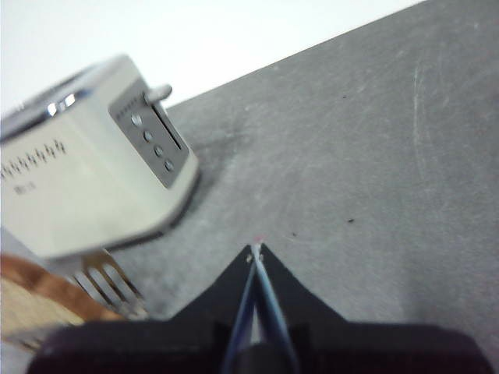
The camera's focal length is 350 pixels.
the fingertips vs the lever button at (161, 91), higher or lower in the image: lower
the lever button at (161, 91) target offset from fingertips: left by 10.5 cm; up by 2.8 cm; forward by 30.0 cm
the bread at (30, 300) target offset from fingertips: left by 16.4 cm; down by 9.8 cm; forward by 10.5 cm
